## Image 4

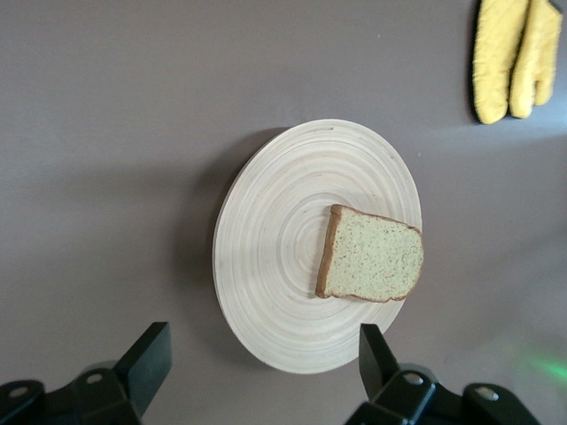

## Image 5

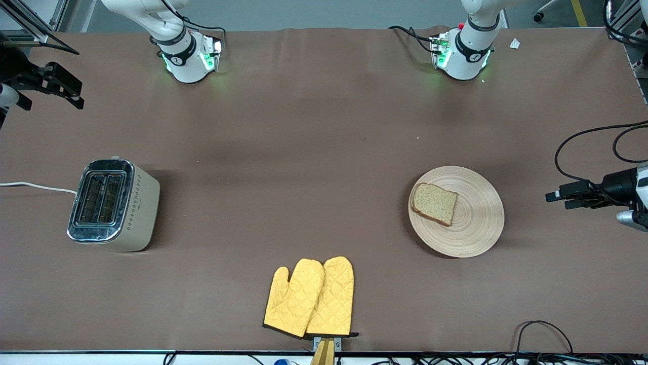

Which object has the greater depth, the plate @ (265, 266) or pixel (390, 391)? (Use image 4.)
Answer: The plate @ (265, 266)
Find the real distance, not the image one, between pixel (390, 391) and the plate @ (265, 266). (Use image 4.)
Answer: 0.298 meters
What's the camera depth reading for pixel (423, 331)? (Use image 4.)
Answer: 0.581 meters
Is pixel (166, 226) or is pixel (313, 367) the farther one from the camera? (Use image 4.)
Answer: Pixel (313, 367)
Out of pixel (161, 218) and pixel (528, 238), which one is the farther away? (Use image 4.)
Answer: Pixel (528, 238)
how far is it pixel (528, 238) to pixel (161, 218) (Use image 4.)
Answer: 0.752 meters
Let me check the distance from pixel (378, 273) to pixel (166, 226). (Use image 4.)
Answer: 0.271 meters
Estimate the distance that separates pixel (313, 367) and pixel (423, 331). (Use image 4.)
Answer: 0.253 meters
